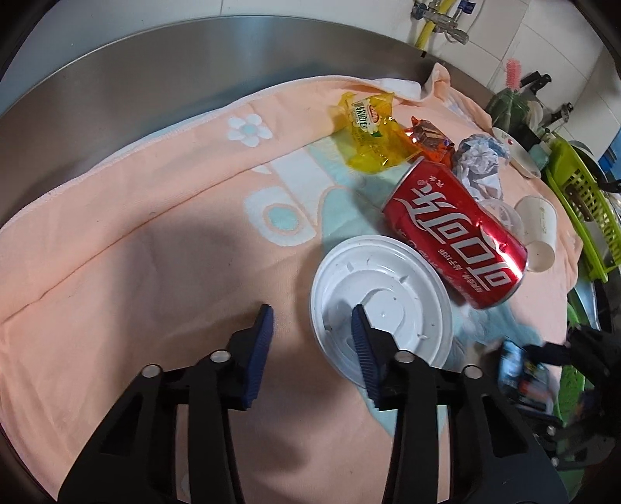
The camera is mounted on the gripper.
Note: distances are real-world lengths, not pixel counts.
Query: Could you work out the distance between the spot at (237,156) and the spot at (252,446)?
Result: 190 mm.
Query: Estimate the distance between the camera and the spot at (369,204).
Result: 189 mm.
Query: What's the length of the vector from the spot at (373,347) to the spot at (437,333)?
Result: 75 mm.
Query: What depth does the camera see the spot at (182,313) at?
Result: 113 mm.
Query: From the camera, how far is the spot at (316,330)?
Result: 110 mm.
